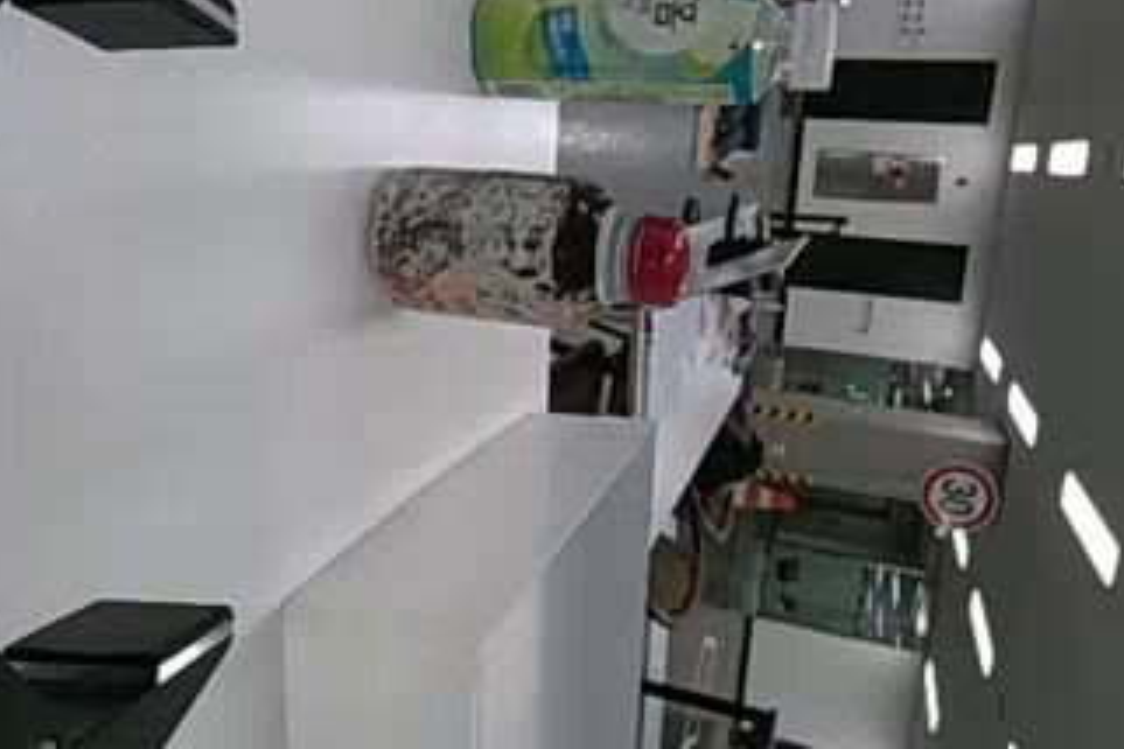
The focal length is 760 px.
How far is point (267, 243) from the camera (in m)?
0.273
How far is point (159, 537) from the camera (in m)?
0.242
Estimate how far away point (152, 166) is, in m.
0.223
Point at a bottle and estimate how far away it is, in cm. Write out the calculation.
Location: (502, 246)
Edge pixels: (371, 236), (688, 263)
Size in pixels = sqrt((688 - 371)**2 + (263 - 236)**2) = 318 px
Physical size ~ 13.2 cm
Depth = focal length * physical size / size in pixels = 760 * 13.2 / 318 = 31.5 cm
